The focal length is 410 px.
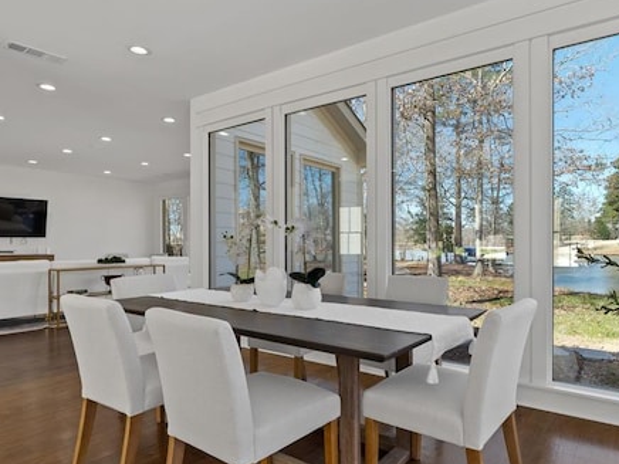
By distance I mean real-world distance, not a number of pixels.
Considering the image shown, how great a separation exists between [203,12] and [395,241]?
7.63 feet

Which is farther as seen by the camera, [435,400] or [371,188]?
[371,188]

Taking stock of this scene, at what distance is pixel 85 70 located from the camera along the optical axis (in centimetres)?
448

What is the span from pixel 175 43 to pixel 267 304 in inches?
101

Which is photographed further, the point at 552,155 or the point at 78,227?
the point at 78,227

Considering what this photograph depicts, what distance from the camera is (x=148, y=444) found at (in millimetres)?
2519

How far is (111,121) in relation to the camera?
6251mm

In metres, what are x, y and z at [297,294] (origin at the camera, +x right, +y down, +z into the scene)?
(-0.06, 0.37, 2.41)

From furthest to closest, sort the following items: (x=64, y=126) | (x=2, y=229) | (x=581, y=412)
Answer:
(x=2, y=229) → (x=64, y=126) → (x=581, y=412)

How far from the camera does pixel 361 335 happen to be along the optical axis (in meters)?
1.77

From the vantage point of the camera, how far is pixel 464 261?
10.4 feet

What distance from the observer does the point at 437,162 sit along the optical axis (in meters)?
3.33

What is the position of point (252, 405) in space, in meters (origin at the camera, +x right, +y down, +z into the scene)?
(-0.22, 0.71, 1.69)

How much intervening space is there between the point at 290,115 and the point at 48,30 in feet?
6.70

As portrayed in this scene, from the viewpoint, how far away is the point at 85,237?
10.8 meters

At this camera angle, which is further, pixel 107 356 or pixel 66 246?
pixel 66 246

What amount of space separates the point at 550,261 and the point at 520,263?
19 cm

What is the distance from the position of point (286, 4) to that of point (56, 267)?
4820 millimetres

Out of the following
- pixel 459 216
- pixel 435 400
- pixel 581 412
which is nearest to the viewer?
pixel 435 400

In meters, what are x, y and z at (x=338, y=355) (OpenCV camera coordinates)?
(0.13, 0.51, 1.68)

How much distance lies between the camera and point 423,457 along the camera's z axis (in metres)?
2.13

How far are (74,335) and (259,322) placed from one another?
34.0 inches

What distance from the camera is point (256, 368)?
3139mm
